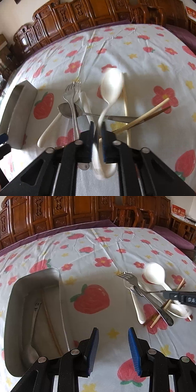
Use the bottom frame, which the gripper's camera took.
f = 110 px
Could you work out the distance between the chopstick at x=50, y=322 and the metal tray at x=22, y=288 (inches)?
4.6 inches.
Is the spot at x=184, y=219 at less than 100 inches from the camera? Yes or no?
Yes.
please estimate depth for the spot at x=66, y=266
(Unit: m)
0.321 meters.
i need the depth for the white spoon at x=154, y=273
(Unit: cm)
27.1 centimeters.
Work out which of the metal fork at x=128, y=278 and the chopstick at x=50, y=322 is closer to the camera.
The chopstick.
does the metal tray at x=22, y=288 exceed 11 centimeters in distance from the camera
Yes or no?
Yes.
